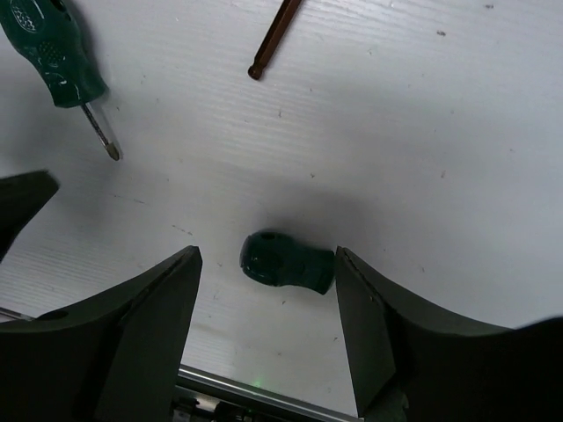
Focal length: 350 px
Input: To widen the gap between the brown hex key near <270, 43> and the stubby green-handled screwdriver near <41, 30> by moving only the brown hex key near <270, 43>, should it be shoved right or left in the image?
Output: Right
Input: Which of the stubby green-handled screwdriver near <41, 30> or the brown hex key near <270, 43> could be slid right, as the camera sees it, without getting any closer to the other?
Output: The brown hex key
